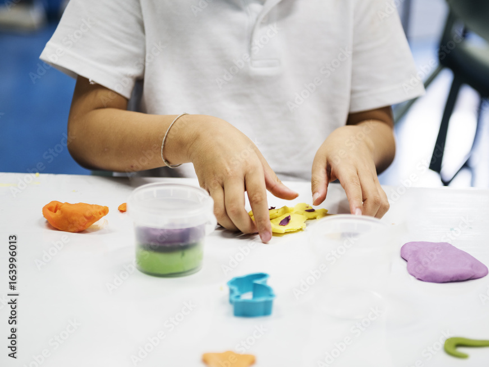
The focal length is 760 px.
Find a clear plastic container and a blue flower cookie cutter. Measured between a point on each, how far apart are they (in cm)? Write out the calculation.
Clear plastic container: at (352, 264), depth: about 56.9 cm
Blue flower cookie cutter: at (257, 295), depth: about 56.5 cm
Offset across the image: about 7.4 cm
Depth offset = 56.9 - 56.5 = 0.4 cm
Straight-line distance = sqrt(offset across the image^2 + depth offset^2) = sqrt(7.4^2 + 0.4^2) = 7.4 cm
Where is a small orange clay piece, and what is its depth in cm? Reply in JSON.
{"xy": [73, 215], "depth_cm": 64.8}
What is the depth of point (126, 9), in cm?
81.8
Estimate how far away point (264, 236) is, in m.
0.652
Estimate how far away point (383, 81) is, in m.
0.882
